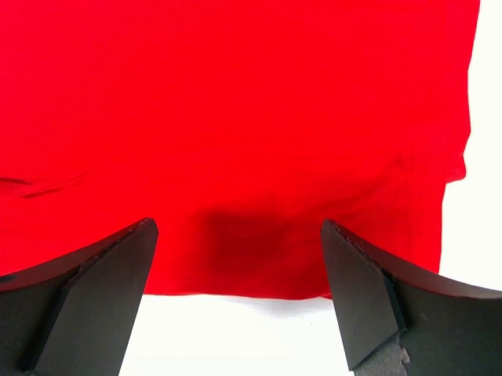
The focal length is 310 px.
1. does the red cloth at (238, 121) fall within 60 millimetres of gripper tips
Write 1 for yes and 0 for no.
0
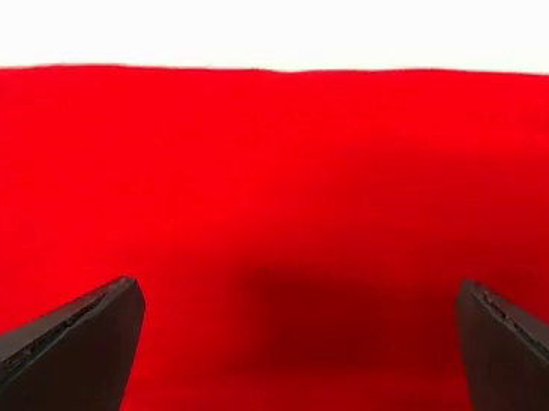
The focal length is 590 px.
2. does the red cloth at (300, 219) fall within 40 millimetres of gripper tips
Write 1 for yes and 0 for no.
0
